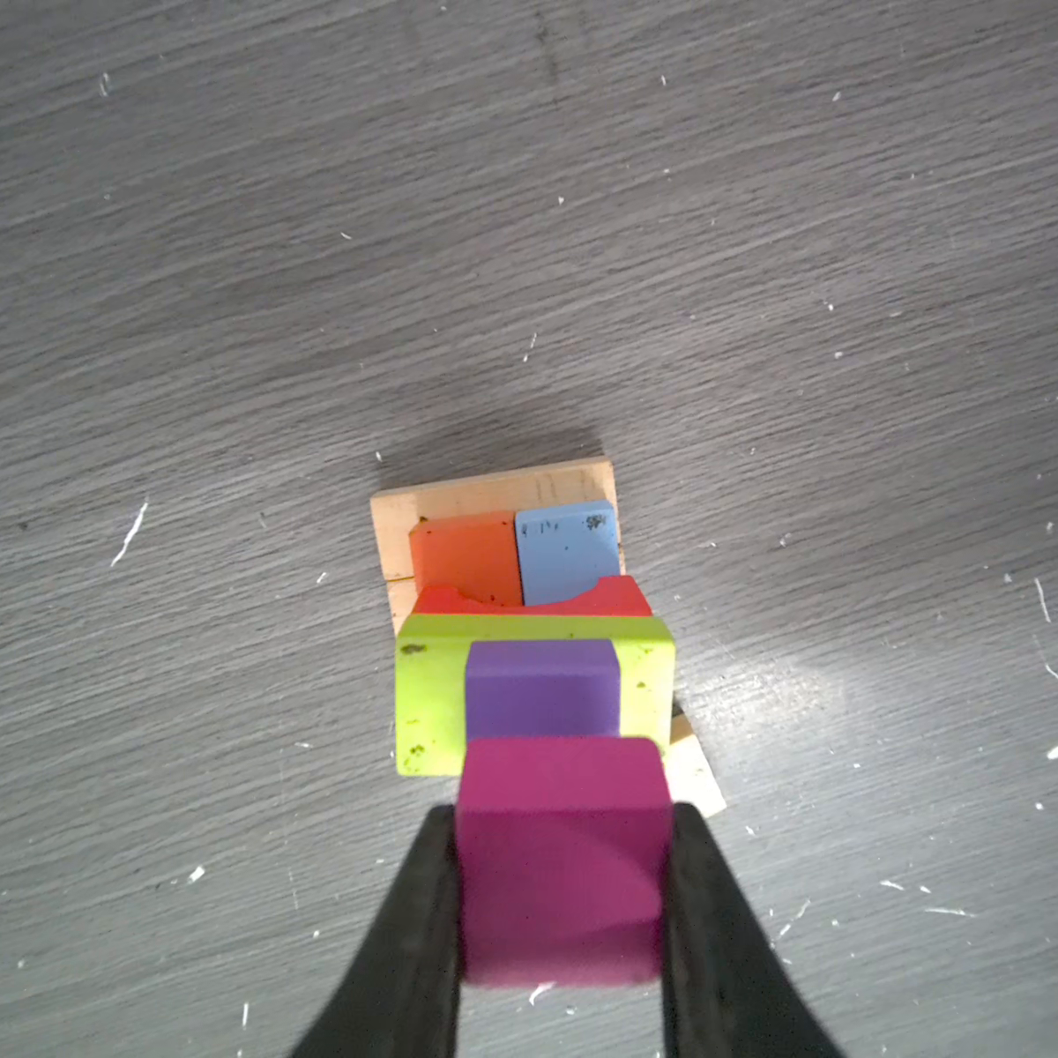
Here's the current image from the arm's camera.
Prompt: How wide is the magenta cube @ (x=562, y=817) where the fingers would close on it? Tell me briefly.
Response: Somewhere near 1.1 inches.

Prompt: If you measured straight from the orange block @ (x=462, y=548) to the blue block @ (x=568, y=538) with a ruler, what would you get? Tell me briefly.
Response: Straight line: 1.2 inches.

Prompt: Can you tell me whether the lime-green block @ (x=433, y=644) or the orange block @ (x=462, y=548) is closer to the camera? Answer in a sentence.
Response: I'd say the lime-green block.

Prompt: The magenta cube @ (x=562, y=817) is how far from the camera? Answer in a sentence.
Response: Its depth is about 3.2 inches.

